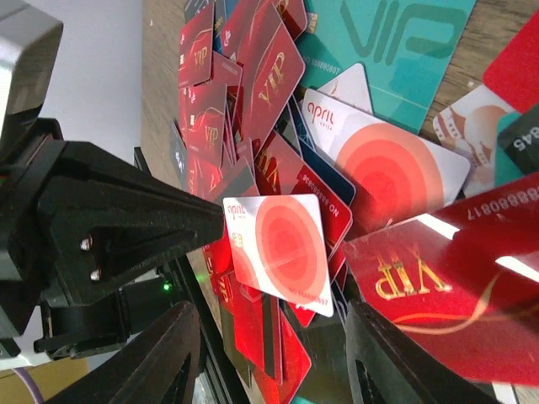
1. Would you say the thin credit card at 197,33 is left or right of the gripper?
left
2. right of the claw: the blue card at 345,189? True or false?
True
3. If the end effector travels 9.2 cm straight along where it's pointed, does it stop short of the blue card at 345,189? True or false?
False
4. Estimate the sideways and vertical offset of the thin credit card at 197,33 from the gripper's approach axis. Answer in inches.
It's 2.4 in to the left and 3.3 in up in the gripper's frame.
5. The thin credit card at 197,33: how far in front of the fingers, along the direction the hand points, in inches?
8.7 in from the fingertips.
